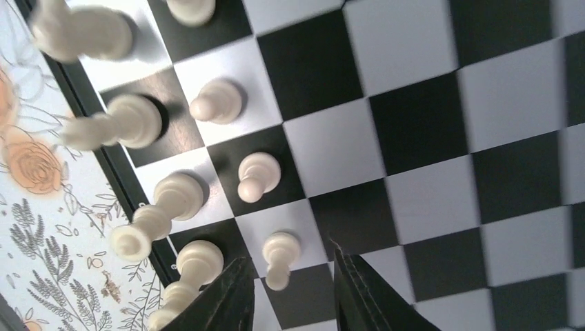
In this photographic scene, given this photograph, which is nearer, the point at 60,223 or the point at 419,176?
the point at 419,176

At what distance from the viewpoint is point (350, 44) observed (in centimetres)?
10.1

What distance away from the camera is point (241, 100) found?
0.356ft

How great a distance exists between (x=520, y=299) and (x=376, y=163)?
9.2cm

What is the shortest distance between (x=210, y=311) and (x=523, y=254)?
0.129m

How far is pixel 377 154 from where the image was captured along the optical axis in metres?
0.112

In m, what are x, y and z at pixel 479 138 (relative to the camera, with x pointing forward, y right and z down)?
(0.109, 0.069, -0.011)

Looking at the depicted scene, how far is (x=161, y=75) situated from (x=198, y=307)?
8.3cm

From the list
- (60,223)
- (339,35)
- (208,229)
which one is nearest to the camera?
(339,35)

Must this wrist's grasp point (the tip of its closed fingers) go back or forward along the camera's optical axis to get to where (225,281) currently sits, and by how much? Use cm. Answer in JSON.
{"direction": "back", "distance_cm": 2.1}

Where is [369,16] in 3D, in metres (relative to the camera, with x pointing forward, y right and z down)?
(0.098, 0.025, -0.051)

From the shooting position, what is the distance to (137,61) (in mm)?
107

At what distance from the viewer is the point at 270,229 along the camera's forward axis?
125 mm

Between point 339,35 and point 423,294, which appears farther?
point 423,294

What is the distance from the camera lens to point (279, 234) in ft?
0.405

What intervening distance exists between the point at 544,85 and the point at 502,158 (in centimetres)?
2.8

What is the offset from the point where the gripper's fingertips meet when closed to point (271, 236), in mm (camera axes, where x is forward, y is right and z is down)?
(29, -11, -5)

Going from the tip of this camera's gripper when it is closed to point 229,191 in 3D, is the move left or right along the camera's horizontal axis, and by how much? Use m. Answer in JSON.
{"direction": "left", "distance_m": 0.028}

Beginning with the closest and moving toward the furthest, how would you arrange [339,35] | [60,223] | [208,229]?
[339,35]
[208,229]
[60,223]

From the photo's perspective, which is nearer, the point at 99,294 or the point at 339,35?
the point at 339,35

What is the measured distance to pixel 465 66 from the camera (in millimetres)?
101

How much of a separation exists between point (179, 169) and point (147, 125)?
2.1 centimetres

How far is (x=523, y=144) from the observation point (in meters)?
0.108

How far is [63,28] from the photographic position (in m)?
0.080

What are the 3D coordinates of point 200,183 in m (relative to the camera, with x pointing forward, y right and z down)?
(0.120, -0.038, 0.006)

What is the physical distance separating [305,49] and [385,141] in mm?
44

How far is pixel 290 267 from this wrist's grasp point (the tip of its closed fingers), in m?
0.036
